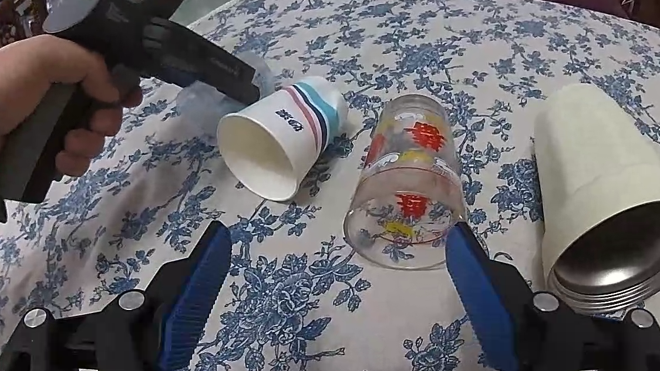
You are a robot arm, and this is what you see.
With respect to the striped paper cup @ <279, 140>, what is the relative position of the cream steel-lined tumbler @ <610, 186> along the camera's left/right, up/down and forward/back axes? right: 157 millimeters, down: 20 millimeters, back: 96 millimeters
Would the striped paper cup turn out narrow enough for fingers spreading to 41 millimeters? no
